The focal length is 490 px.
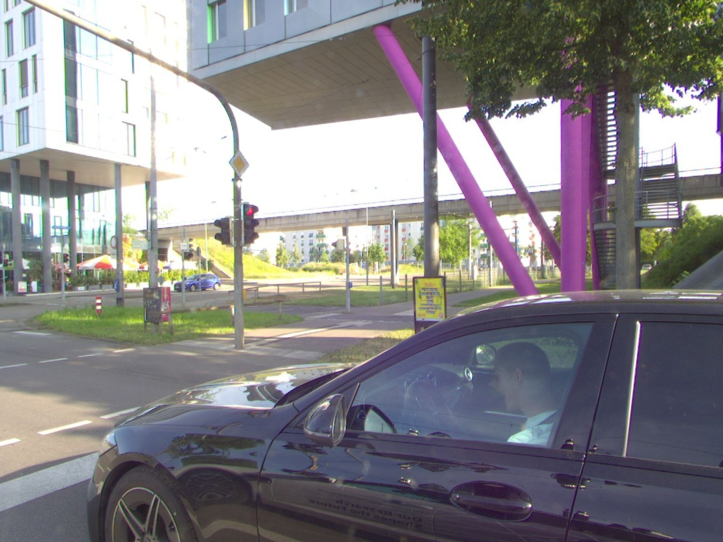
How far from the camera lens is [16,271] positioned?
1518 inches

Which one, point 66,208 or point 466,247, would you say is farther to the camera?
point 466,247

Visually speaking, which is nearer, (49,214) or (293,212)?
(49,214)

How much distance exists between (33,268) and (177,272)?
13337mm

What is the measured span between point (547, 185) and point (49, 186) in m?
40.4

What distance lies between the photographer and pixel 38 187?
46165 millimetres

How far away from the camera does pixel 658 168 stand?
2505cm

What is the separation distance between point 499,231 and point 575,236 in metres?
2.74

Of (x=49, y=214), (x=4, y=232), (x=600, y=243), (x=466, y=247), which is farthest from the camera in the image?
(x=466, y=247)

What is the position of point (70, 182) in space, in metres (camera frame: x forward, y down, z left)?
(43.53, -7.79, 26.67)

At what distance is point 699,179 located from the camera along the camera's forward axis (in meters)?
33.7

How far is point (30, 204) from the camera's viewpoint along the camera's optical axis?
45451 millimetres

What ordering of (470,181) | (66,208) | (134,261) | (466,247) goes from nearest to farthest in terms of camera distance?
(470,181), (66,208), (134,261), (466,247)

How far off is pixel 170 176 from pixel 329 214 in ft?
52.4

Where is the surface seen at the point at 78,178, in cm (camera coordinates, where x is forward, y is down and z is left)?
(4715, -885, 2805)

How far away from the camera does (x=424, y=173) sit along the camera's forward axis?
400 inches

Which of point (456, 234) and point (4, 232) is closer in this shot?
point (4, 232)

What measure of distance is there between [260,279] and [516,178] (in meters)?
37.7

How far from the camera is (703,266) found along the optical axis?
1092 inches

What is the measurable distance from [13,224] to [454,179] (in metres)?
43.2

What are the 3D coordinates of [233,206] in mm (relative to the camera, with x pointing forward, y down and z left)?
(10165, -1301, 2696)

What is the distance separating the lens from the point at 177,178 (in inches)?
1901

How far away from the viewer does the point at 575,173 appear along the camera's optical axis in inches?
703
